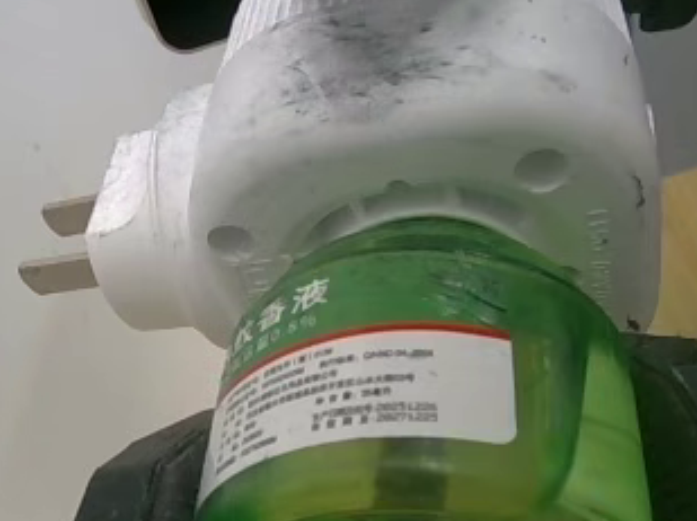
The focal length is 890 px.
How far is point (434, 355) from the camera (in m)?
0.071
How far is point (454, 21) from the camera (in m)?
0.087
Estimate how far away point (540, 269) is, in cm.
8.4
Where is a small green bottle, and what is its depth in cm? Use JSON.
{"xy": [425, 490], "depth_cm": 6.5}
